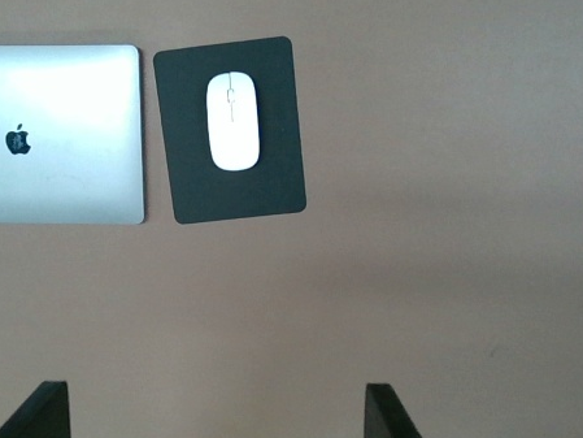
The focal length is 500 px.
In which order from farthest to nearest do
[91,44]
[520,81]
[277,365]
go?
[277,365]
[520,81]
[91,44]

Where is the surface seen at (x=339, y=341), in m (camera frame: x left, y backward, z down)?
(-0.061, -0.660, 0.158)

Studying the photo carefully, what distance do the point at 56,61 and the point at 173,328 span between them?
1.170ft

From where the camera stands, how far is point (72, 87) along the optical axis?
1.881ft

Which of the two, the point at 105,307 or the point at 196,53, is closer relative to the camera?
the point at 196,53

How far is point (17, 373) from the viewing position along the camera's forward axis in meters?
0.641

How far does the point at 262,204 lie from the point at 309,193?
0.193ft

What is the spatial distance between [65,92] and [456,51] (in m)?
0.462

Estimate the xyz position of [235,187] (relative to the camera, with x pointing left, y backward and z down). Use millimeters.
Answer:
(69, -614, -38)

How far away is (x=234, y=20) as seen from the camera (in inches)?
22.78

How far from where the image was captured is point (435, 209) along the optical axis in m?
0.636

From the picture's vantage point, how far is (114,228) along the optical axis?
0.613 m

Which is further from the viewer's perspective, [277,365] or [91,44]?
[277,365]

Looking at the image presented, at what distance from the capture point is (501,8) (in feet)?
1.958

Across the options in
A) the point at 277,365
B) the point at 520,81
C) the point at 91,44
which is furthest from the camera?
the point at 277,365

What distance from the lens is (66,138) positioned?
0.584 metres

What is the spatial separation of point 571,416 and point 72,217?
70.4 cm

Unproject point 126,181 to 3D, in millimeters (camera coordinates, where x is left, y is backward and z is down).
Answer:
(201, -597, -46)

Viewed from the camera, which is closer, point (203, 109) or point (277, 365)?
point (203, 109)

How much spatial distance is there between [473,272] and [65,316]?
0.525 metres

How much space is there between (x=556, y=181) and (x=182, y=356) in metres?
0.517

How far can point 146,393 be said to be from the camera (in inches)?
25.85

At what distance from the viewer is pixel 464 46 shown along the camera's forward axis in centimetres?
60.2
